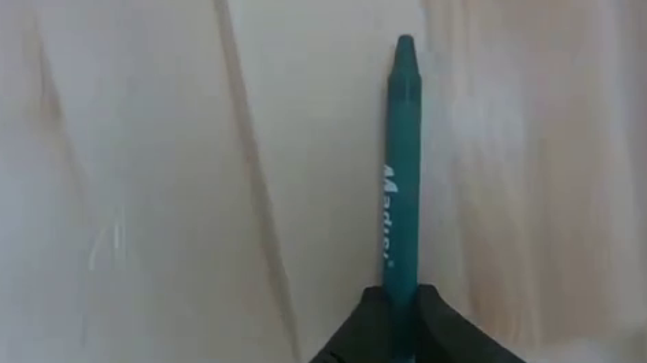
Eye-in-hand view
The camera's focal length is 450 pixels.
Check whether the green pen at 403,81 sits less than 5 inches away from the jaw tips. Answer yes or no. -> Yes
